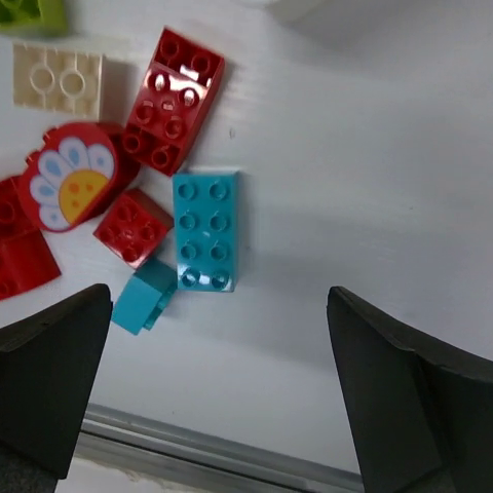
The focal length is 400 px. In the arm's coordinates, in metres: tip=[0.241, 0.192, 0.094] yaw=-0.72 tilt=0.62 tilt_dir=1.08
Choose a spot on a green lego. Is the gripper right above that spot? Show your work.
Green lego: at (24, 17)
Going straight down, the gripper lands at: (248, 239)
Gap right in the image ≈ -0.106 m
Gap up in the image ≈ 0.112 m
Image right, in the arm's axes = (cos(yaw), sin(yaw)) = (cos(-0.72), sin(-0.72)) = (0.752, -0.659)
Image up, in the arm's axes = (-sin(yaw), cos(yaw)) = (0.659, 0.752)
Move = gap right · image right + gap up · image up = -0.106 · (0.752, -0.659) + 0.112 · (0.659, 0.752) = (-0.006, 0.154) m
Goal = tip + move = (0.241, 0.192) + (-0.006, 0.154) = (0.235, 0.346) m
Distance to move = √((-0.006)² + 0.154²) = 0.154 m
Lined up (within 0.02 m)? 0.154 ≥ 0.02, so no
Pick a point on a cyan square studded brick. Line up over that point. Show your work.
Cyan square studded brick: at (204, 197)
Going straight down, the gripper lands at: (248, 239)
Gap right in the image ≈ -0.019 m
Gap up in the image ≈ 0.026 m
Image right, in the arm's axes = (cos(yaw), sin(yaw)) = (cos(-0.72), sin(-0.72)) = (0.752, -0.659)
Image up, in the arm's axes = (-sin(yaw), cos(yaw)) = (0.659, 0.752)
Move = gap right · image right + gap up · image up = -0.019 · (0.752, -0.659) + 0.026 · (0.659, 0.752) = (0.003, 0.032) m
Goal = tip + move = (0.241, 0.192) + (0.003, 0.032) = (0.244, 0.224) m
Distance to move = √(0.003² + 0.032²) = 0.032 m
Lined up to begin with (within 0.02 m)? 0.032 ≥ 0.02, so no
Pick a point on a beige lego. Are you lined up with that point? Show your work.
Beige lego: at (53, 79)
Going straight down, the gripper lands at: (248, 239)
Gap right in the image ≈ -0.093 m
Gap up in the image ≈ 0.083 m
Image right, in the arm's axes = (cos(yaw), sin(yaw)) = (cos(-0.72), sin(-0.72)) = (0.752, -0.659)
Image up, in the arm's axes = (-sin(yaw), cos(yaw)) = (0.659, 0.752)
Move = gap right · image right + gap up · image up = -0.093 · (0.752, -0.659) + 0.083 · (0.659, 0.752) = (-0.015, 0.124) m
Goal = tip + move = (0.241, 0.192) + (-0.015, 0.124) = (0.226, 0.316) m
Distance to move = √((-0.015)² + 0.124²) = 0.125 m
Lined up (within 0.02 m)? 0.125 ≥ 0.02, so no
